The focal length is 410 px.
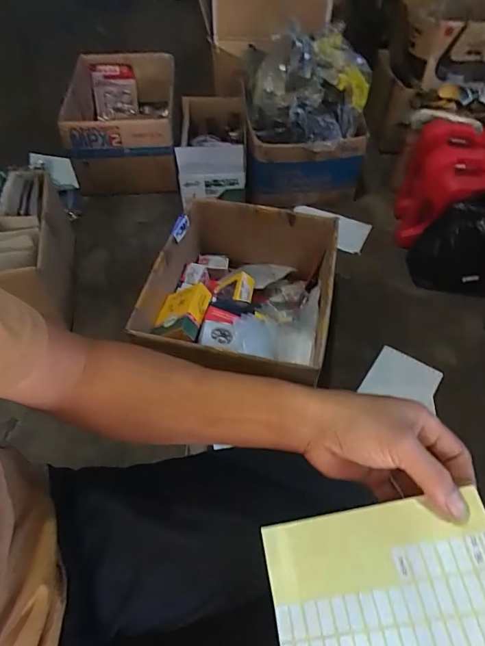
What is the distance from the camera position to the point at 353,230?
3.891 feet

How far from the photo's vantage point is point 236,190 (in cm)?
118.9

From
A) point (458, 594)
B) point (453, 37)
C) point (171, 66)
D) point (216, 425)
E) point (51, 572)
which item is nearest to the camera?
point (458, 594)

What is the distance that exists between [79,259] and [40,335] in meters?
0.822

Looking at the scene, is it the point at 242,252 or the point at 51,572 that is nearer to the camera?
the point at 51,572

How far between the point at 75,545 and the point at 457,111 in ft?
4.483

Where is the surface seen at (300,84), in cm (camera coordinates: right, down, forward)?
(14.6, -60.0, 103.8)

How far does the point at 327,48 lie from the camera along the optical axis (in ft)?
3.520

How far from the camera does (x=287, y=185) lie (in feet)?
3.960

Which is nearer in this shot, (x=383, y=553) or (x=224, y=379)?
(x=383, y=553)

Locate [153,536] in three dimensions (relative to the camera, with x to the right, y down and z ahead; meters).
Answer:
(-0.096, 0.230, 0.444)

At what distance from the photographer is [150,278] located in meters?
0.817

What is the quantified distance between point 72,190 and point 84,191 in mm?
36

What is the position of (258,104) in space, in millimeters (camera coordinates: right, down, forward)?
(44, -595, 1122)

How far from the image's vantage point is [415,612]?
0.275m

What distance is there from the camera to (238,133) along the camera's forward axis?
4.026 feet

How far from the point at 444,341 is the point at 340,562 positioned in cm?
77.5

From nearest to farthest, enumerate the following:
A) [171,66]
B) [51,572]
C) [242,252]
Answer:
[51,572], [242,252], [171,66]

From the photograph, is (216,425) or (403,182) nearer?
(216,425)

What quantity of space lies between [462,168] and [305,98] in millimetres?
426

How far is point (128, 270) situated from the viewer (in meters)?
1.237

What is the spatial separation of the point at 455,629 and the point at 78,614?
1.135ft

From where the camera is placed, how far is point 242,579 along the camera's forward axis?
446mm
